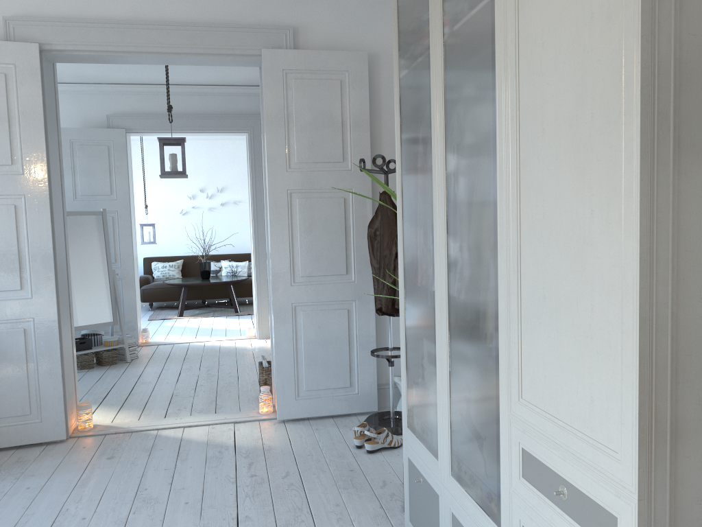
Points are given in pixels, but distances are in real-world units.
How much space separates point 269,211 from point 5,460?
2.06 metres

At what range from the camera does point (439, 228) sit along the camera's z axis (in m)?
1.91

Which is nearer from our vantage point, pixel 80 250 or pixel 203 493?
pixel 203 493

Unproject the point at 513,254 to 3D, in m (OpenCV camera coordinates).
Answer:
(0.38, -0.05, 1.43)

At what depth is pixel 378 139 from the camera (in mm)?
3993

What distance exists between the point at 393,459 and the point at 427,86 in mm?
2796

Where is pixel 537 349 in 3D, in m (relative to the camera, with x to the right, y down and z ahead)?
(0.41, 0.16, 1.34)

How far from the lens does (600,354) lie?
3.64 ft

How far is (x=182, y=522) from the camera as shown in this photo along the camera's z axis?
8.60ft

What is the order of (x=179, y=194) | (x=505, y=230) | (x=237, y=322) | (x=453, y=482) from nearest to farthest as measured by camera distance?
(x=505, y=230)
(x=453, y=482)
(x=237, y=322)
(x=179, y=194)

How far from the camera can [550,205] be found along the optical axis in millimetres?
1256

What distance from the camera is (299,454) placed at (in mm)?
3362

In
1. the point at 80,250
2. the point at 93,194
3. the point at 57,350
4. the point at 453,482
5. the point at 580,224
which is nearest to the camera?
the point at 580,224

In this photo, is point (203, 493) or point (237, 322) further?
point (237, 322)

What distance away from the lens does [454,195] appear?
4.04 metres

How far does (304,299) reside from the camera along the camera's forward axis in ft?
12.7

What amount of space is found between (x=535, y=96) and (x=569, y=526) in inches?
35.2

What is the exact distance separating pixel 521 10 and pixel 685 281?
702mm

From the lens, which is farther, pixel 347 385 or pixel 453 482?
pixel 347 385

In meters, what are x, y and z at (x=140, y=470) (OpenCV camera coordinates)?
(-1.11, 1.03, 3.21)

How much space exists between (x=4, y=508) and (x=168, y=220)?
8.08 meters

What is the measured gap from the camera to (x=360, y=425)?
353cm

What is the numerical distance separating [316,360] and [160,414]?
3.88 feet
